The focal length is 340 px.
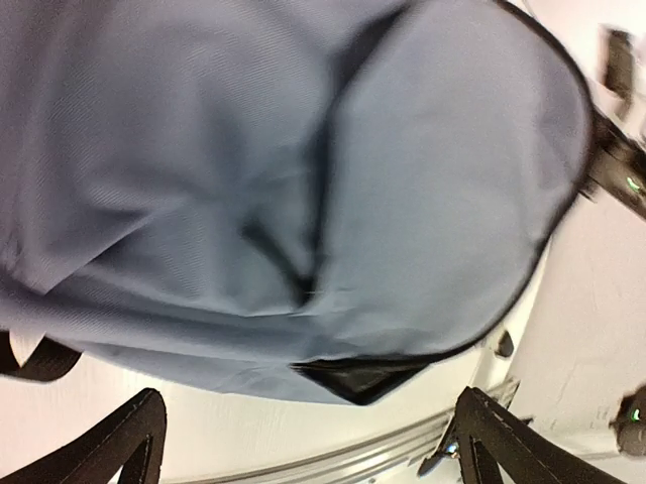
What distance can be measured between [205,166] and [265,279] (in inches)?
2.46

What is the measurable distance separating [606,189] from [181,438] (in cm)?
44.2

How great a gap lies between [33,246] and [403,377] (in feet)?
0.83

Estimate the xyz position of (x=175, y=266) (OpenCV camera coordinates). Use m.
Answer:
(-0.057, 0.013, 0.133)

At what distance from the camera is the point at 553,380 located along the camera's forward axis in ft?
1.95

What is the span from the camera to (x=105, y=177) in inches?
4.18

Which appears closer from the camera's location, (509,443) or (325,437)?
(509,443)

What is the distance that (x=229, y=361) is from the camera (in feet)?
0.60

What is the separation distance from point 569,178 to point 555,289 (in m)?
0.55

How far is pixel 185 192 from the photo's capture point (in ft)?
0.41

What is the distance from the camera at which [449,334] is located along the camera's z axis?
23.8 centimetres

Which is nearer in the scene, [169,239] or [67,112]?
[67,112]

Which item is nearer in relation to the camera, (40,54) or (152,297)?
(40,54)

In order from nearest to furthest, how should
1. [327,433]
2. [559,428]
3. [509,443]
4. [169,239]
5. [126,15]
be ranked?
1. [509,443]
2. [126,15]
3. [169,239]
4. [327,433]
5. [559,428]

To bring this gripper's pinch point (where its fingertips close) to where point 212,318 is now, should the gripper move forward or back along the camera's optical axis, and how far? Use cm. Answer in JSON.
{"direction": "forward", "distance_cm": 6.3}

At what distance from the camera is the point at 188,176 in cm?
12.4

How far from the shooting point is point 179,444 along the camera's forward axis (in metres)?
0.25

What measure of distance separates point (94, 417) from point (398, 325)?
0.783ft

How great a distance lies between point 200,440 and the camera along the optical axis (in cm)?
25.7

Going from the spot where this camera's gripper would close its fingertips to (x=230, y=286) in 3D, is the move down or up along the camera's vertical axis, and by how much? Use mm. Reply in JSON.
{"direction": "up", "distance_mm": 29}

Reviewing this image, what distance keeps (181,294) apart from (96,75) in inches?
3.71

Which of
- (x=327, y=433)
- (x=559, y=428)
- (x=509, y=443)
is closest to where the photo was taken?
(x=509, y=443)

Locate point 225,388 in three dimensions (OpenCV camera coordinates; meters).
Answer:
(-0.058, 0.099, 0.204)

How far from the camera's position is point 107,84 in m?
0.10

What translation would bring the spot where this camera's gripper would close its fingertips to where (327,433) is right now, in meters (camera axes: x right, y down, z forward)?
(0.014, 0.173, 0.254)

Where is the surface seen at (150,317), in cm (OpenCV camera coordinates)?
(-7.3, 3.6, 13.9)

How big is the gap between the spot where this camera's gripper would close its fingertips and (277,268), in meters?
0.08
